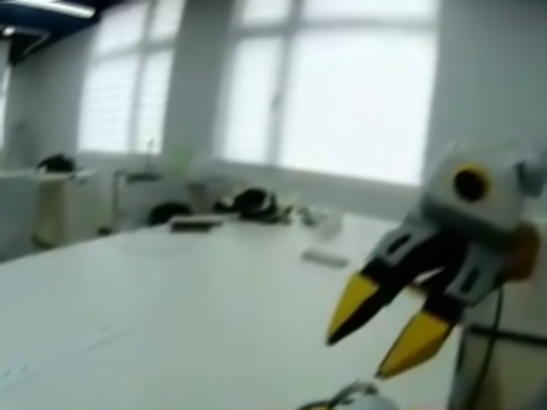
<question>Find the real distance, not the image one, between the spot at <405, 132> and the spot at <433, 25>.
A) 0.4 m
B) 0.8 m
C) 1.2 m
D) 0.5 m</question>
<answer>B</answer>
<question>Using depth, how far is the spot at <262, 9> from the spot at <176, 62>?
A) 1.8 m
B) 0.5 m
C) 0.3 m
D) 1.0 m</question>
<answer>D</answer>
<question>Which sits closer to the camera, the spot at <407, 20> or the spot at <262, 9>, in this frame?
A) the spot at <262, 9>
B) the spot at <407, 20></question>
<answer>B</answer>
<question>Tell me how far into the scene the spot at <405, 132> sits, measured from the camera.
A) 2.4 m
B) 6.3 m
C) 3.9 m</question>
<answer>A</answer>
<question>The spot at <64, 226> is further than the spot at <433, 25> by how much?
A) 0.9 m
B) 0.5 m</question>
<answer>A</answer>
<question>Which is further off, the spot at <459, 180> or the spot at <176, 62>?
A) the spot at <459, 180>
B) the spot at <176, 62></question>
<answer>B</answer>
